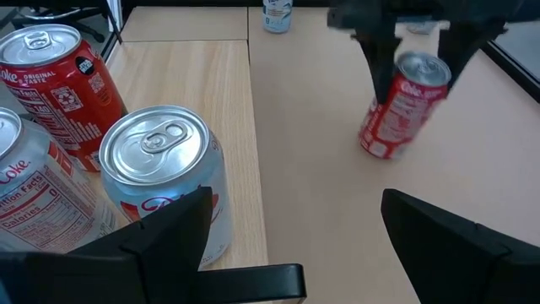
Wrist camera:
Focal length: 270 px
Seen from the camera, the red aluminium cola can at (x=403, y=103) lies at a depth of 29.1 cm.
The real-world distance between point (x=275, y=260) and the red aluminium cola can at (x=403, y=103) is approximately 20.8 cm.
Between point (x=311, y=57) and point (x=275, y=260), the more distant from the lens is point (x=311, y=57).
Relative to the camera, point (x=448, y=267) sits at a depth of 7.3 cm.
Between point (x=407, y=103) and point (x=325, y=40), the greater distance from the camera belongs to point (x=325, y=40).
